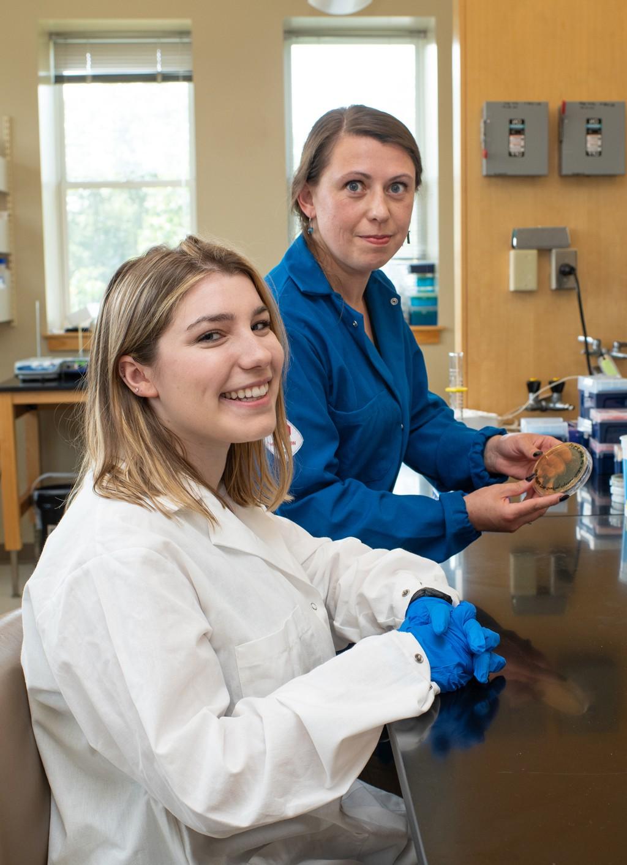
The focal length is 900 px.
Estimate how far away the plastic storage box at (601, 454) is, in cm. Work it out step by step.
Opposite edges: (596, 440), (596, 475)
True size ≈ 8.3 cm
Size in pixels = 475 - 440 = 35 px
Depth = focal length * true size / size in pixels = 900 * 8.3 / 35 = 213.4 cm
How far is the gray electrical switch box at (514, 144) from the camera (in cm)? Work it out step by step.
Opposite edges: (514, 102), (514, 177)
True size ≈ 25.0 cm
Size in pixels = 177 - 102 = 75 px
Depth = focal length * true size / size in pixels = 900 * 25.0 / 75 = 300.0 cm
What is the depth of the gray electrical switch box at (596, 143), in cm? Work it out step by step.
Opposite edges: (592, 101), (592, 177)
True size ≈ 25.3 cm
Size in pixels = 177 - 101 = 76 px
Depth = focal length * true size / size in pixels = 900 * 25.3 / 76 = 299.6 cm
